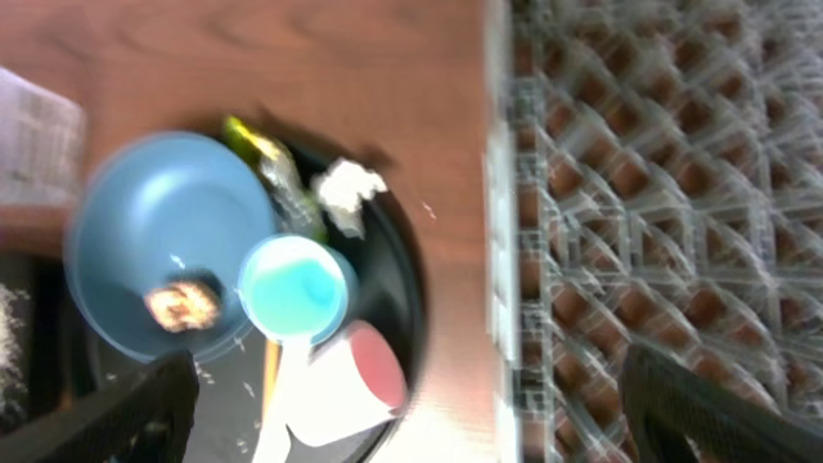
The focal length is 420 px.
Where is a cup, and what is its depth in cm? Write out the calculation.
Location: (350, 398)
Edge pixels: (291, 432), (393, 356)
Span in the image = √((393 - 291)² + (432 - 356)²) = 127 px
Physical span ≈ 10.2 cm
Depth = focal length · physical span / span in the image = 420 · 10.2 / 127 = 33.7 cm
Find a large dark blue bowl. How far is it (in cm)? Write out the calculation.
Location: (172, 219)
Edge pixels: (138, 360), (197, 136)
Span in the image = √((197 - 138)² + (360 - 136)²) = 232 px
Physical span ≈ 20.7 cm
Depth = focal length · physical span / span in the image = 420 · 20.7 / 232 = 37.5 cm
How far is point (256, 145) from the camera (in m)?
0.38
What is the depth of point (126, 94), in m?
0.44
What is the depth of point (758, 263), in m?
0.33
